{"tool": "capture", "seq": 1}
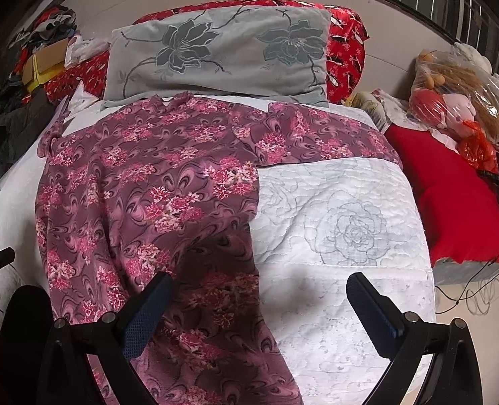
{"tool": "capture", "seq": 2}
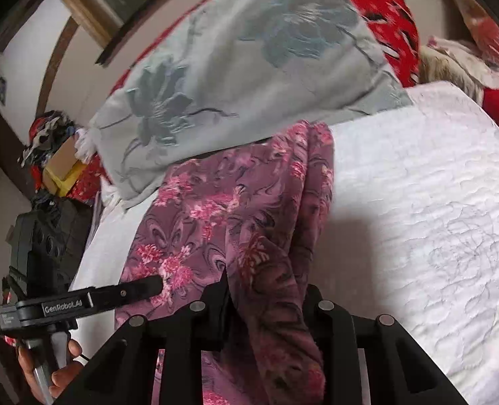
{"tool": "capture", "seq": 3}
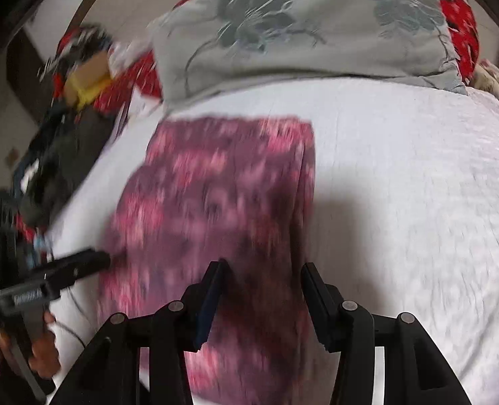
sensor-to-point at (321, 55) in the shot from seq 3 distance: 249 millimetres
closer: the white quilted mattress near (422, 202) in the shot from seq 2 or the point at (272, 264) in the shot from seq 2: the point at (272, 264) in the shot from seq 2
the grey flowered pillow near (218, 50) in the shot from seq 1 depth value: 396 millimetres
